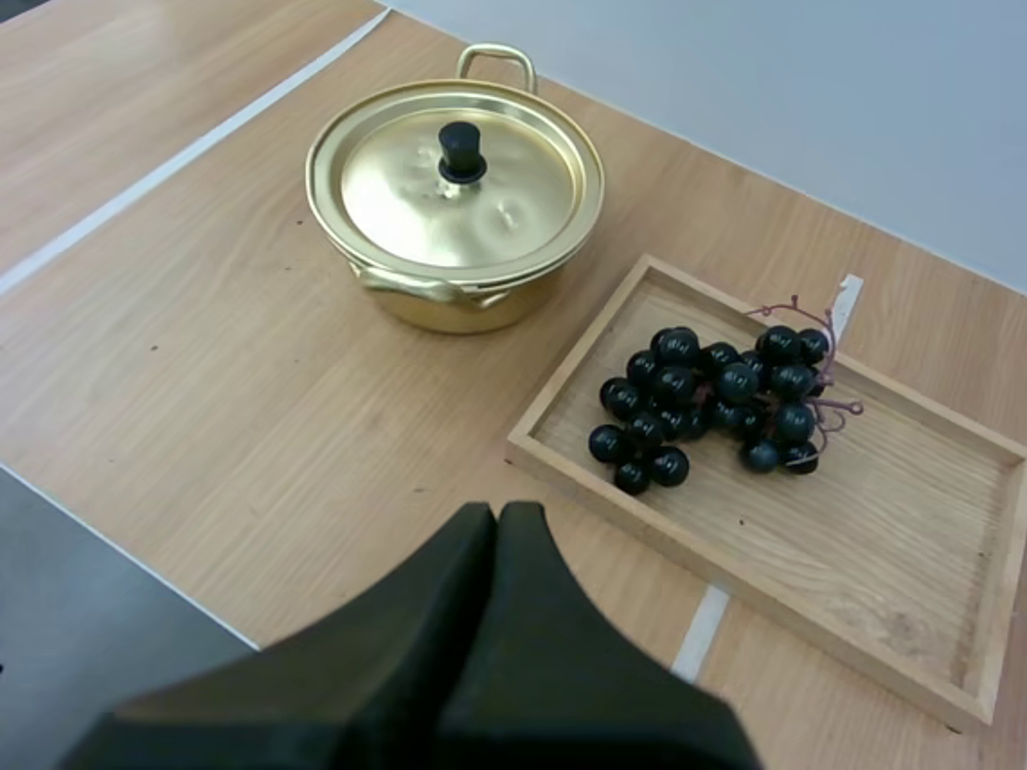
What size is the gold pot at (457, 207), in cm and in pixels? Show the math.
Real size ≈ 16.5 cm
Edge pixels: (393, 89), (538, 308)
Size in the image = sqrt((538 - 393)^2 + (308 - 89)^2) = 263 px
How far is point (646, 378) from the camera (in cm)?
36.8
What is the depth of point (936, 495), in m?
0.39
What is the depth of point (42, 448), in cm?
35.8
